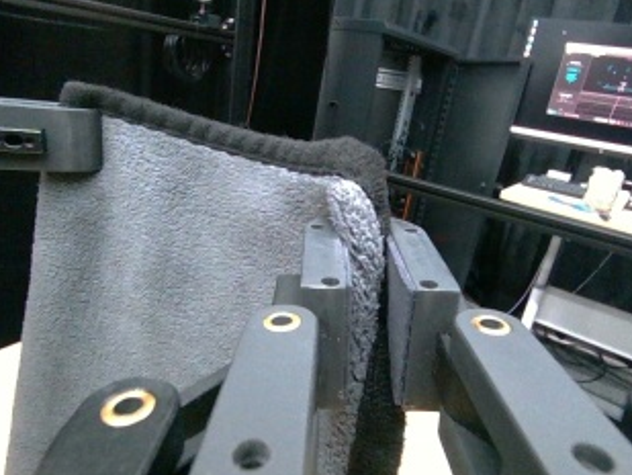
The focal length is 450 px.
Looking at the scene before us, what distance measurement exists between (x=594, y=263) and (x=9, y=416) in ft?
6.017

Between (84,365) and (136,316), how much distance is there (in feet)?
0.110

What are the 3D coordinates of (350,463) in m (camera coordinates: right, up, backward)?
(0.008, -0.049, -0.095)

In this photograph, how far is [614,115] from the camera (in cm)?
132.5

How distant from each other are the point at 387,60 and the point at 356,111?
0.433 m

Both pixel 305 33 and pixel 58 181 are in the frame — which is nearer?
pixel 58 181

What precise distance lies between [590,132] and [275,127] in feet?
3.296

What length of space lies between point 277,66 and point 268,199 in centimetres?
141.0

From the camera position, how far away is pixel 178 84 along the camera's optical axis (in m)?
1.370

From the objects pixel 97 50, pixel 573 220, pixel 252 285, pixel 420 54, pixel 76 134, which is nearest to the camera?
pixel 252 285

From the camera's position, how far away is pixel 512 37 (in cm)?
177.9

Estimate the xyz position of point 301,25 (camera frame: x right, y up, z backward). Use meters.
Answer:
(-0.044, 0.655, -1.375)

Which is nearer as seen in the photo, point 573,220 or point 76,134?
point 76,134

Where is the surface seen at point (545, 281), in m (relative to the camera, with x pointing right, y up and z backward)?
(0.782, -0.150, -1.495)

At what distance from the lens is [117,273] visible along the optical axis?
0.171 m

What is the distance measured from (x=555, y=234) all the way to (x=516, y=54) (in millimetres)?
1128

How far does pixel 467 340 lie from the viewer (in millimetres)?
66

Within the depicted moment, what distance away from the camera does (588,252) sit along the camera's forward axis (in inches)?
65.37

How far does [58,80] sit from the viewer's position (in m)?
1.061

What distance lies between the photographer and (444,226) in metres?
1.763

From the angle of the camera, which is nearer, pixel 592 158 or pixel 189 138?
pixel 189 138

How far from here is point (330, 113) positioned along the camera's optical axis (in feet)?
5.168

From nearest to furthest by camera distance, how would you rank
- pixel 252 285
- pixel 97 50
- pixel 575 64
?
pixel 252 285 → pixel 97 50 → pixel 575 64
